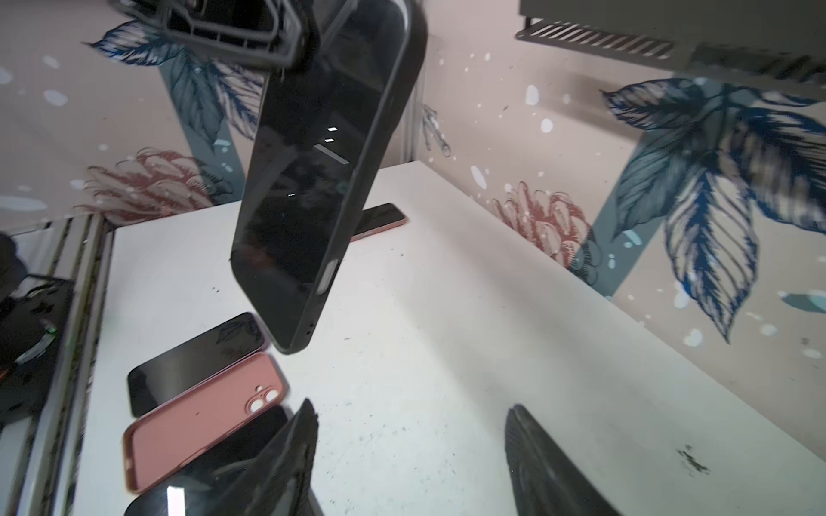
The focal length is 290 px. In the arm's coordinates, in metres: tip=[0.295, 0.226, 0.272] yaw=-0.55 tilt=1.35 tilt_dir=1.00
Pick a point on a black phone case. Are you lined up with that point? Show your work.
Black phone case: at (384, 143)
Spot straight below the gripper: below the image
Offset right in the image ≈ -0.014 m
Offset up in the image ≈ 0.061 m
Image right, in the arm's axes = (cos(yaw), sin(yaw)) = (cos(-0.55), sin(-0.55)) = (0.853, -0.523)
Image up, in the arm's axes = (-sin(yaw), cos(yaw)) = (0.523, 0.853)
Move = offset right · image right + offset up · image up = -0.014 · (0.853, -0.523) + 0.061 · (0.523, 0.853) = (0.020, 0.059) m
Target = tip + move = (0.295, 0.226) + (0.020, 0.059) = (0.315, 0.285) m
Distance to move = √(0.020² + 0.059²) = 0.062 m
Lined up (within 0.02 m)? 0.062 ≥ 0.02, so no
